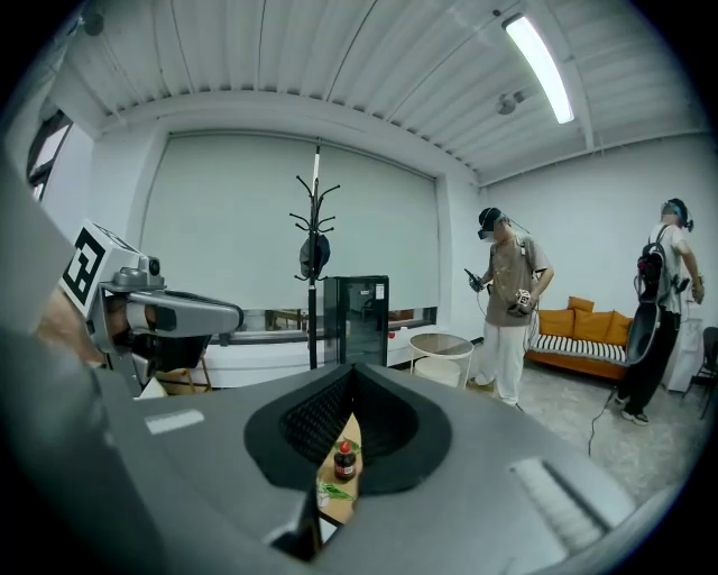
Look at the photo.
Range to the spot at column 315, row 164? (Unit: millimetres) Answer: Estimated at 1582 millimetres.
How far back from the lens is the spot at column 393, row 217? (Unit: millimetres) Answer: Approximately 1961 millimetres.
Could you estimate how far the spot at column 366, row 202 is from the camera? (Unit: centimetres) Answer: 182.6 centimetres, roughly.
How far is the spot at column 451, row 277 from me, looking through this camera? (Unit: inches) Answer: 81.9 inches from the camera.
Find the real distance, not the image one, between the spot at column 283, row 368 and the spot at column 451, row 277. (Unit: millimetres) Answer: My estimate is 2219 millimetres.
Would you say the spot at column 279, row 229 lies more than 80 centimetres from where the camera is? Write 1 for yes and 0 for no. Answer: 1
